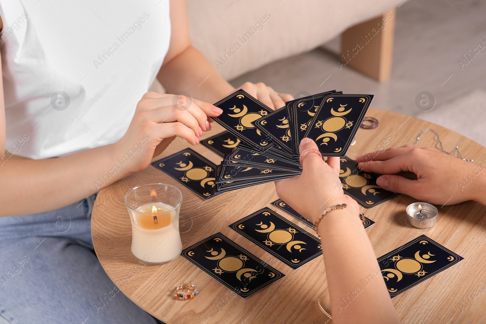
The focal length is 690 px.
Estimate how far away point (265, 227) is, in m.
0.750
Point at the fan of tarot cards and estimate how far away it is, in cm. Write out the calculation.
Pixel: (284, 135)
Edge pixels: (217, 167), (370, 103)
Size in pixels = √((370 - 217)² + (167 - 103)²) = 166 px
Actual size ≈ 18.9 cm
Distance from the camera = focal length · actual size / size in pixels = 690 · 18.9 / 166 = 78.6 cm
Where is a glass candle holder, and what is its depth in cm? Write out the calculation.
Pixel: (155, 222)
Edge pixels: (152, 183), (158, 264)
Size in pixels = √((158 - 152)² + (264 - 183)²) = 81 px
Actual size ≈ 8.2 cm
Distance from the camera = focal length · actual size / size in pixels = 690 · 8.2 / 81 = 69.9 cm
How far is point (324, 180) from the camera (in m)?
0.691
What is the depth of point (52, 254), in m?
0.813
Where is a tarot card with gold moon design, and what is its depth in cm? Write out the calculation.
Pixel: (304, 219)
Edge pixels: (270, 203), (372, 224)
Size in pixels = √((372 - 270)² + (224 - 203)²) = 104 px
Actual size ≈ 11.6 cm
Distance from the camera = focal length · actual size / size in pixels = 690 · 11.6 / 104 = 77.0 cm
